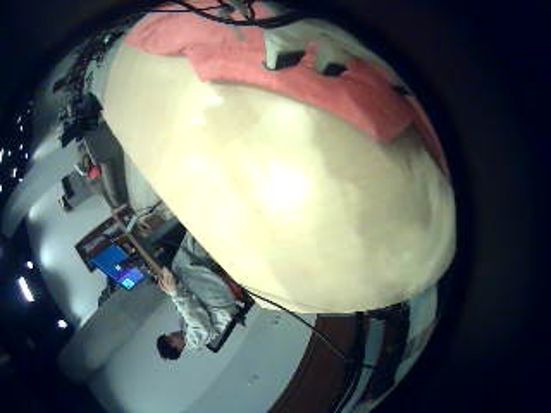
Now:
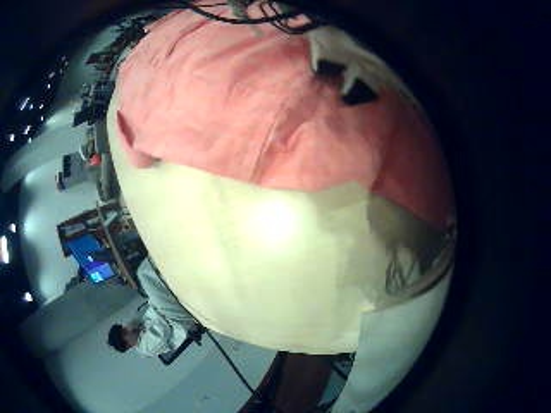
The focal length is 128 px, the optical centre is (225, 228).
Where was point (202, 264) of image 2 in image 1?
[315, 246]
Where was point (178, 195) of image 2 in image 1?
[298, 170]
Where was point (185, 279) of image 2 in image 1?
[272, 267]
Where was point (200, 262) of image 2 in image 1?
[313, 245]
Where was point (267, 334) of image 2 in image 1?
[360, 298]
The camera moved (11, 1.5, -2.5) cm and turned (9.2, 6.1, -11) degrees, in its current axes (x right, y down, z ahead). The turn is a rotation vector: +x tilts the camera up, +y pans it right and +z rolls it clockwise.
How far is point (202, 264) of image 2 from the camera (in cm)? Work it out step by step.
Match in image 1: (315, 246)
Lens distortion: too large to triangulate
Estimated depth ≈ 15.6 cm
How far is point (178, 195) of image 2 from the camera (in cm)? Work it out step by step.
Match in image 1: (298, 170)
Lens distortion: too large to triangulate
Estimated depth ≈ 13.2 cm
